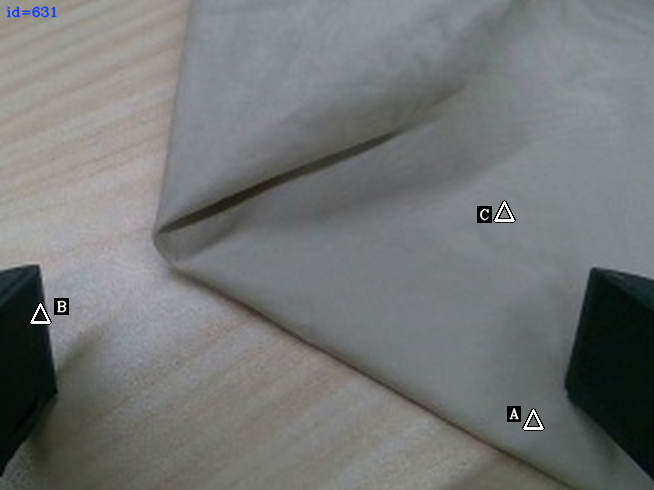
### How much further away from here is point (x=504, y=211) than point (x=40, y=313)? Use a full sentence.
Relative to point (x=40, y=313), point (x=504, y=211) is further back by 3.8 cm.

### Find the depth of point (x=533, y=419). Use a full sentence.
Measured from the camera, point (x=533, y=419) is 9.7 cm away.

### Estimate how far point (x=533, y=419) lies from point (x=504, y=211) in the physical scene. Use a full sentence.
Between point (x=504, y=211) and point (x=533, y=419), the distance is 4.1 cm.

